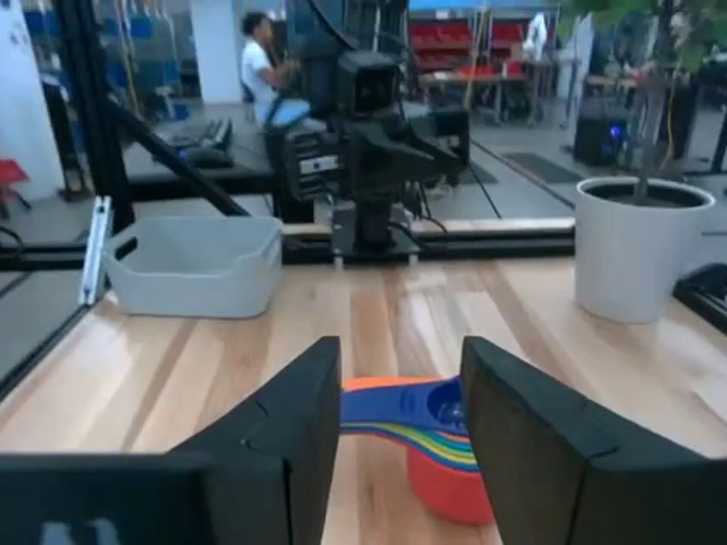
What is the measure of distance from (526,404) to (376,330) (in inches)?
18.73

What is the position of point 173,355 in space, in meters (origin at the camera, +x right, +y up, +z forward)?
(-0.197, -0.086, 0.503)

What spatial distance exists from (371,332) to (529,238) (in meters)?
0.357

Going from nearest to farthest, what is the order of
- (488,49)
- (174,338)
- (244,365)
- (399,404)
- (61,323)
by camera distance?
(399,404)
(244,365)
(174,338)
(61,323)
(488,49)

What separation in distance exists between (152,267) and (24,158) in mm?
3934

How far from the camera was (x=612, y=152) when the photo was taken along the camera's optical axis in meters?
4.922

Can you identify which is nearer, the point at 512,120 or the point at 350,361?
the point at 350,361

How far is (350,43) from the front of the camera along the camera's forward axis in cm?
48.6

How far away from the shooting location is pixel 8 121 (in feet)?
11.752

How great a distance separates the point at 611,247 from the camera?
522 millimetres

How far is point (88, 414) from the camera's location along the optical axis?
0.417 metres

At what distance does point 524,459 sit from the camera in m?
0.073

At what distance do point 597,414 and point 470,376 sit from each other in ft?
0.100

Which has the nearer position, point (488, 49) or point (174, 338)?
point (174, 338)

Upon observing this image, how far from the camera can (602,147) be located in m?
4.983

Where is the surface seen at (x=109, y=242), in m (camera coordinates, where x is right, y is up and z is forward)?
(-0.306, 0.036, 0.585)

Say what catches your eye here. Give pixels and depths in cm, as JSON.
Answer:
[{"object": "basket", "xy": [194, 262], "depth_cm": 66.9}]

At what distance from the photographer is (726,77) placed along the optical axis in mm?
4050
